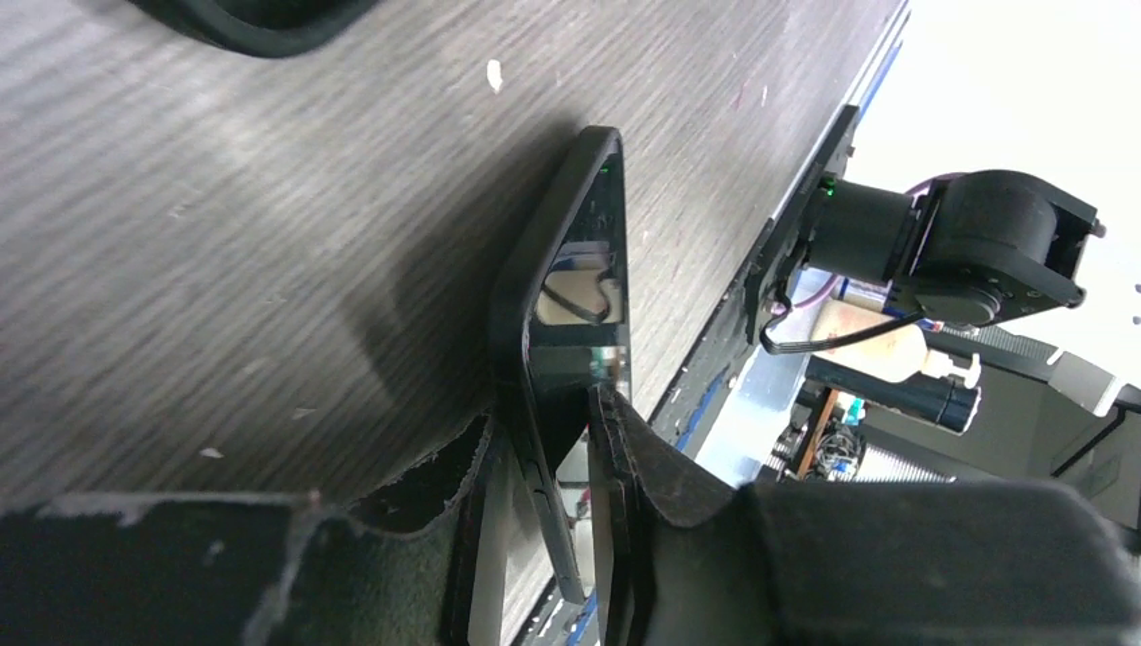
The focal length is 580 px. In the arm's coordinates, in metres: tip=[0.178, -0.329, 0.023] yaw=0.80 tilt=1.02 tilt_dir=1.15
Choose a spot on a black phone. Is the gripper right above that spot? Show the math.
Black phone: pixel (560, 296)
Where the gripper would land: (516, 378)
Gap right in the picture ≈ 0.001 m
Gap up in the picture ≈ 0.029 m
Picture right, in the arm's axes = (cos(yaw), sin(yaw)) = (cos(0.80), sin(0.80)) = (0.697, 0.717)
Picture up, in the arm's axes = (-sin(yaw), cos(yaw)) = (-0.717, 0.697)
Move = gap right * picture right + gap up * picture up = 0.001 * (0.697, 0.717) + 0.029 * (-0.717, 0.697) = (-0.020, 0.021) m
New position = tip + move = (0.178, -0.329) + (-0.020, 0.021) = (0.158, -0.308) m
Distance to move = sqrt((-0.020)^2 + 0.021^2) = 0.029 m
Lined up (within 0.02 m)? 0.029 >= 0.02, so no
